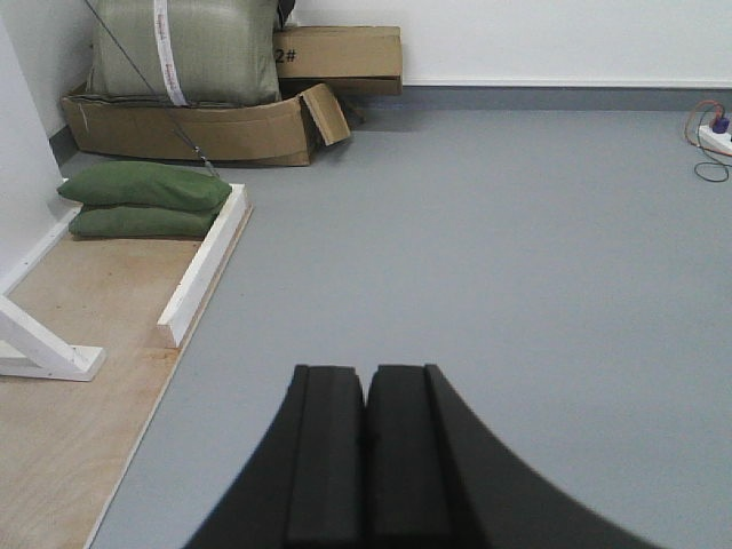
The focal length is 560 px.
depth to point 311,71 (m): 2.16
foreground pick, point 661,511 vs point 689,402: point 661,511
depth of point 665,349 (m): 1.35
